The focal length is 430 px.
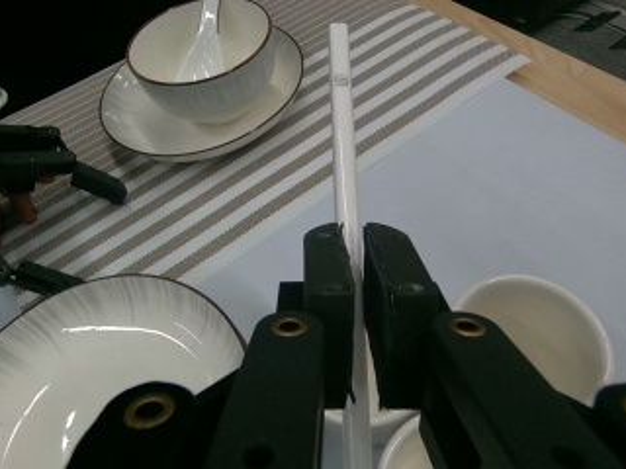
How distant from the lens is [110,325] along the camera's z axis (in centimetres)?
26.1

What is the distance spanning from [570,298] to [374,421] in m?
0.10

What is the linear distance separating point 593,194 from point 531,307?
142mm

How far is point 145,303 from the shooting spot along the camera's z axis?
0.26 metres

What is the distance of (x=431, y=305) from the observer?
7.5cm

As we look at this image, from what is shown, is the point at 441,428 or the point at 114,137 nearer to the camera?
the point at 441,428

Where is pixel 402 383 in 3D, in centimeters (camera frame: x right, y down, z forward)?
(1.6, 2.8, 7.8)

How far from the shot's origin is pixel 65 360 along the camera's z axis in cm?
25.7

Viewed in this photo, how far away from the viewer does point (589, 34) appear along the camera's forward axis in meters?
1.41

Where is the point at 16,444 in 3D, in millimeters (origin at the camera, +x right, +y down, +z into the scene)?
(-165, 117, 236)

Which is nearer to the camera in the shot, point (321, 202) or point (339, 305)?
point (339, 305)

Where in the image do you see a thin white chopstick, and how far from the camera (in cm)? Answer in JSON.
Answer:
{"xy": [341, 127], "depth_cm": 12.3}

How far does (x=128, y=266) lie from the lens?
1.007ft

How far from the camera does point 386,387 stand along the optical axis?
0.259 feet

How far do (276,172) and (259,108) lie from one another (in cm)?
6.3

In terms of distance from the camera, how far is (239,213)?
318mm

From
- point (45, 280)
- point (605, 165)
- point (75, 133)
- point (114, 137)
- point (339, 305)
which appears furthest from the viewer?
point (75, 133)

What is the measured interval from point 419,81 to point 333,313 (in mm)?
343
